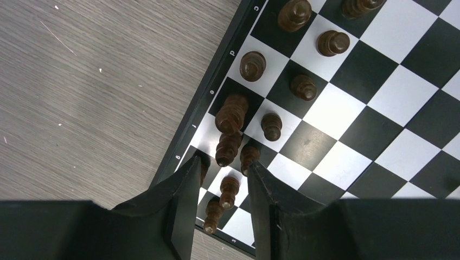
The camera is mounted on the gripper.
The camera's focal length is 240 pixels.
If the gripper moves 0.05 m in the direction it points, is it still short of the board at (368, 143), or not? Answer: No.
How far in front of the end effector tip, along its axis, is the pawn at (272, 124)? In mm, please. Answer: About 21 mm along the axis.
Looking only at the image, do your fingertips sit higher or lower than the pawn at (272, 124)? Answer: The fingertips are lower in the image.
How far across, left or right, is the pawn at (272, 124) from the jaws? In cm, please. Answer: Approximately 3.3 cm to the right.
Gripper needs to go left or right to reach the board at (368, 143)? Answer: I'm going with right.
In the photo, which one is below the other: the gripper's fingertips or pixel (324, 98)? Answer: In the photo, the gripper's fingertips are below pixel (324, 98).
